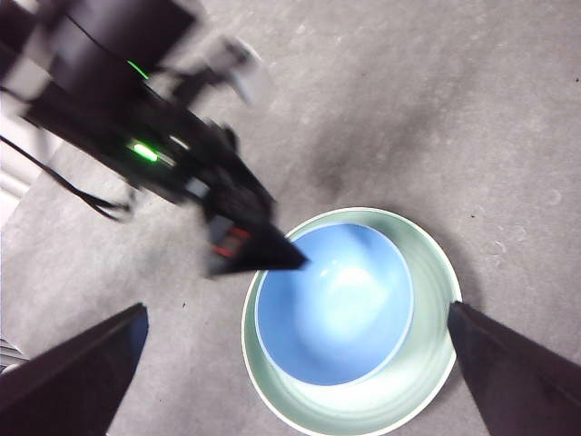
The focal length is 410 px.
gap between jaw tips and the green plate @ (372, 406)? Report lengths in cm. 25.1 cm
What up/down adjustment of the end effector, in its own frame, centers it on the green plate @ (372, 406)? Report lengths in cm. Down 19.2 cm
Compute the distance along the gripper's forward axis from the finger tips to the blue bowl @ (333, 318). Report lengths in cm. 21.7 cm
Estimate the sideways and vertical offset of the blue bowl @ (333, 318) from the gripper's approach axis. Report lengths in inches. Right 1.3 in, then down 6.1 in
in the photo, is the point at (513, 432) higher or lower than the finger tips Lower
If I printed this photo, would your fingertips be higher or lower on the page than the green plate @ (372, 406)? Higher
